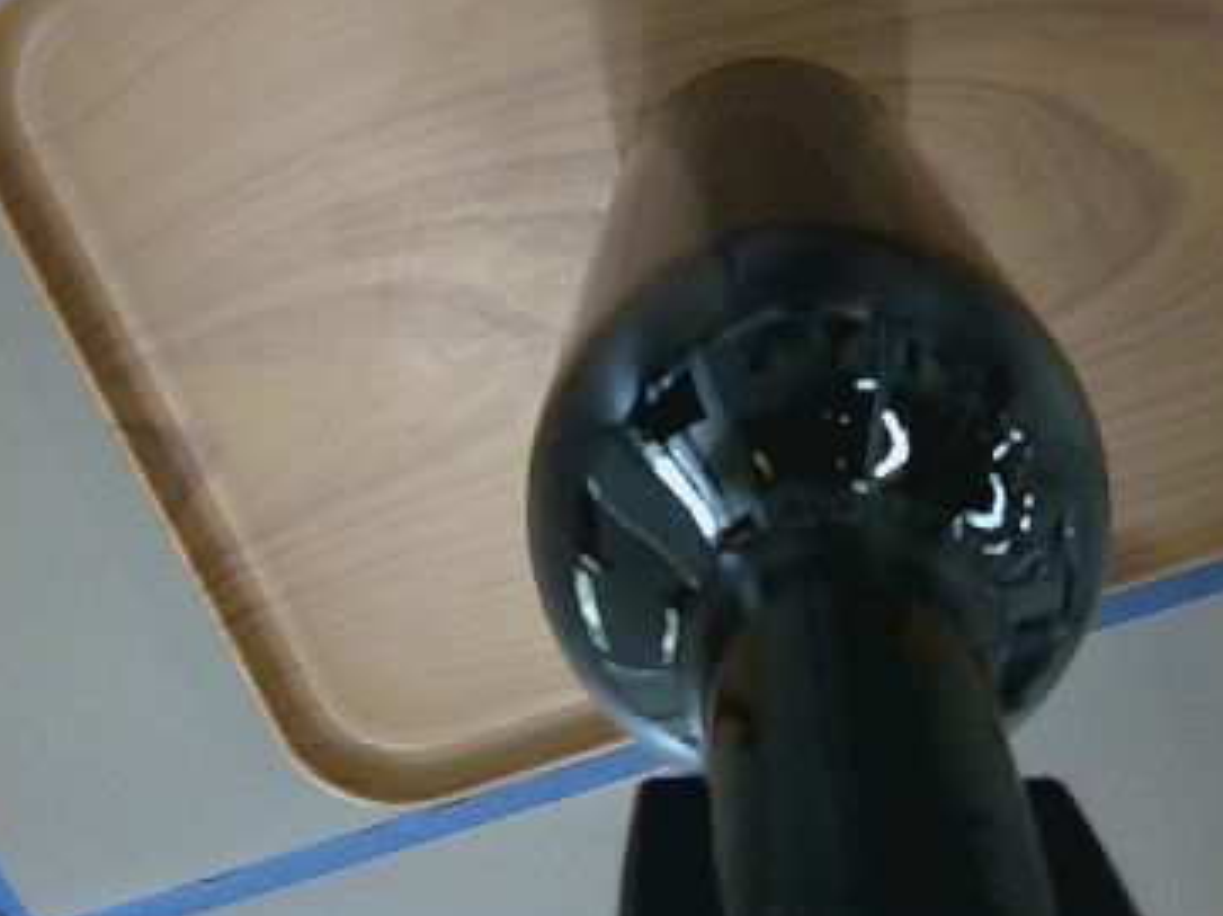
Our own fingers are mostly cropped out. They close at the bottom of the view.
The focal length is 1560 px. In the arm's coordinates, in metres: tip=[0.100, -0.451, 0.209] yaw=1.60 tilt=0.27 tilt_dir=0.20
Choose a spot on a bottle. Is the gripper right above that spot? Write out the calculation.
Bottle: pixel (812, 478)
Going straight down, the gripper lands at: (741, 234)
Error right in the picture: about -0.002 m
Error up in the picture: about 0.032 m (measured parallel to the ground, though from here the point appears below the landing spot)
Picture right, in the arm's axes = (cos(yaw), sin(yaw)) = (cos(1.60), sin(1.60)) = (-0.029, 1.000)
Picture up, in the arm's axes = (-sin(yaw), cos(yaw)) = (-1.000, -0.029)
Move = error right * picture right + error up * picture up = -0.002 * (-0.029, 1.000) + 0.032 * (-1.000, -0.029) = (-0.032, -0.003) m
Goal = tip + move = (0.100, -0.451) + (-0.032, -0.003) = (0.068, -0.454) m
Length of the move = sqrt((-0.032)^2 + (-0.003)^2) = 0.032 m
Lined up (within 0.02 m)? 0.032 >= 0.02, so no
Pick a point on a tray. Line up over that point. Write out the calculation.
Tray: pixel (319, 278)
Going straight down, the gripper lands at: (741, 234)
Error right in the picture: about -0.096 m
Error up in the picture: about -0.007 m
Picture right, in the arm's axes = (cos(yaw), sin(yaw)) = (cos(1.60), sin(1.60)) = (-0.029, 1.000)
Picture up, in the arm's axes = (-sin(yaw), cos(yaw)) = (-1.000, -0.029)
Move = error right * picture right + error up * picture up = -0.096 * (-0.029, 1.000) + (-0.007) * (-1.000, -0.029) = (0.010, -0.096) m
Goal = tip + move = (0.100, -0.451) + (0.010, -0.096) = (0.110, -0.547) m
Length of the move = sqrt(0.010^2 + (-0.096)^2) = 0.097 m
Lined up before the move (within 0.02 m)? 0.097 >= 0.02, so no
